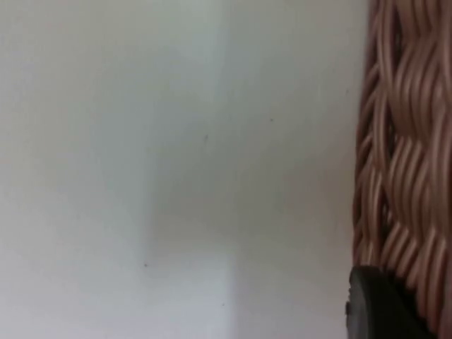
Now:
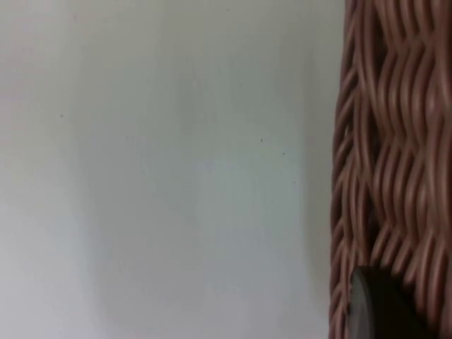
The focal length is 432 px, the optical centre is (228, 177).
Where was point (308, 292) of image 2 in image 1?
out of view
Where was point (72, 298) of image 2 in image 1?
out of view
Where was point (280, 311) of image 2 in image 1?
out of view
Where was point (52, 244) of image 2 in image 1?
out of view
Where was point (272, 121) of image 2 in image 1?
hidden
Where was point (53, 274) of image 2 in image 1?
out of view
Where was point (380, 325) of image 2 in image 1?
on the gripper
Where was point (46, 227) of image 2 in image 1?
out of view
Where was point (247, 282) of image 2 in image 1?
out of view
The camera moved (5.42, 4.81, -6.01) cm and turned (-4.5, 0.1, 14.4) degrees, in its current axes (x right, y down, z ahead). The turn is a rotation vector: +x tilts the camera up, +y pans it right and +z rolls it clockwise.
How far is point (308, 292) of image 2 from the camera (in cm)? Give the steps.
Match in image 1: out of view, so can't triangulate
Estimated depth: about 26.1 cm
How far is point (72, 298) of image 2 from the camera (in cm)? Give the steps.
Match in image 1: out of view, so can't triangulate
Estimated depth: about 21.3 cm
